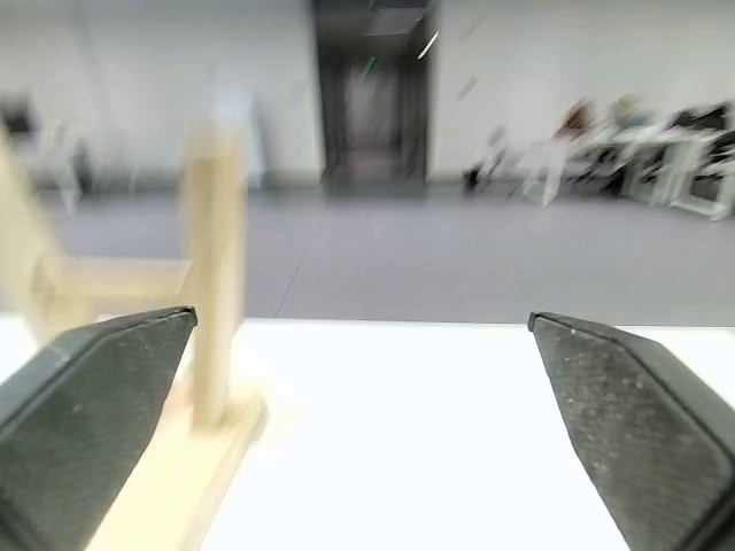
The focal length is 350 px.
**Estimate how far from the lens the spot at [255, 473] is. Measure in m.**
~0.256 meters

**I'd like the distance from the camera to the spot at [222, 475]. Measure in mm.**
~256 millimeters

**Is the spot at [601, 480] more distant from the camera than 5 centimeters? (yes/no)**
yes

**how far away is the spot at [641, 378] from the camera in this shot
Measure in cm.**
~6.0 centimeters

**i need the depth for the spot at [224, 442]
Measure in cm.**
~27.8 centimeters

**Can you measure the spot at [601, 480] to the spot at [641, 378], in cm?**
~2.4 centimeters

